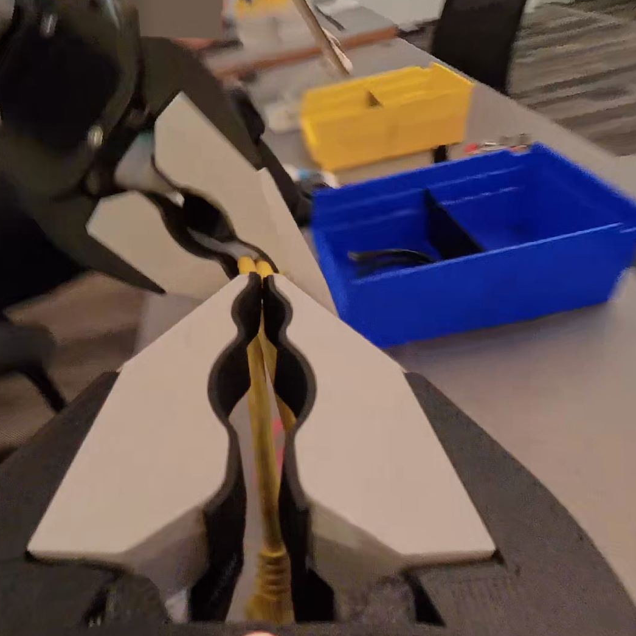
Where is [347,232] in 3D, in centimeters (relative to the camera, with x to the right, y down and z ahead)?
(3.1, -11.2, 65.9)

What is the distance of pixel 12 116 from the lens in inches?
6.95

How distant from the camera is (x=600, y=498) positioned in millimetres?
379

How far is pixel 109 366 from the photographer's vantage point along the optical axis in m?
1.660

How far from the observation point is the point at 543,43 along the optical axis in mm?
3859

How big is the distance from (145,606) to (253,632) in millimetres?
14

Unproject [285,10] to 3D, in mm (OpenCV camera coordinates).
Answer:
(-151, -1210, 1957)

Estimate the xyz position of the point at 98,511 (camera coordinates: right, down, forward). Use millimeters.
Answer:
(-31, 27, 65)

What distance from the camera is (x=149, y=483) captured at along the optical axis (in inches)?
2.74

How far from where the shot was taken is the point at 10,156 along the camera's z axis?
0.179m

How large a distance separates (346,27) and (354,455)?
83.27 inches

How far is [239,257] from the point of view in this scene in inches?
7.32

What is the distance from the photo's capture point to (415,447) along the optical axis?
0.266 ft

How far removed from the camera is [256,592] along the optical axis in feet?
0.431
